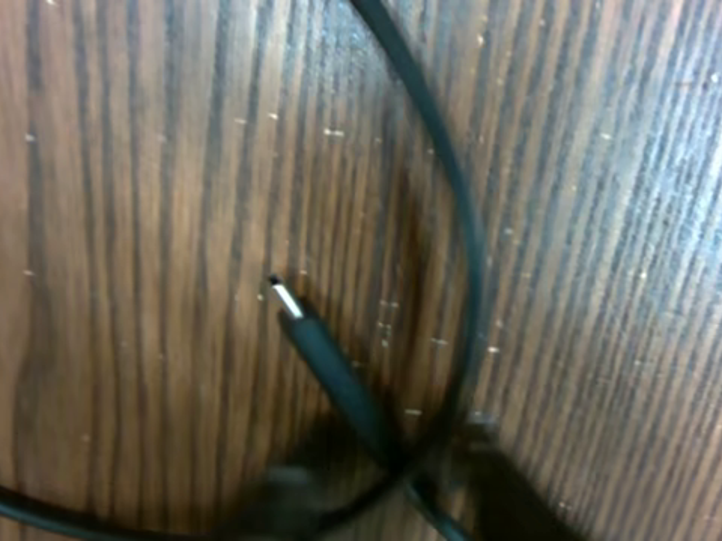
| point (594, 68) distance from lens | 74mm. |
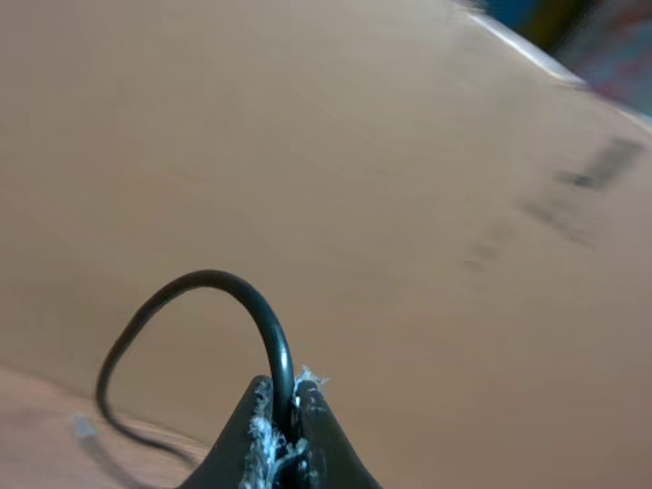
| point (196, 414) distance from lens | 724mm. |
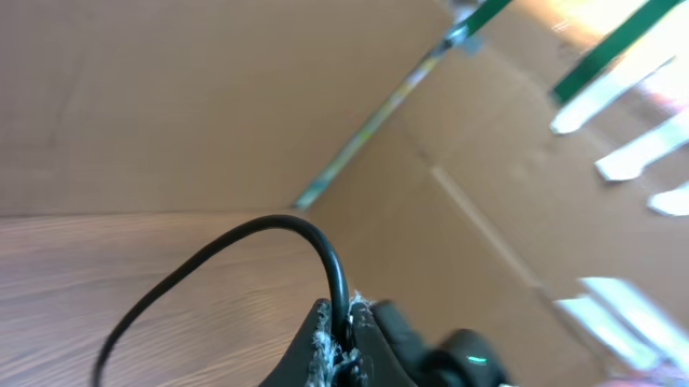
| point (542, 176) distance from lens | 786mm. |
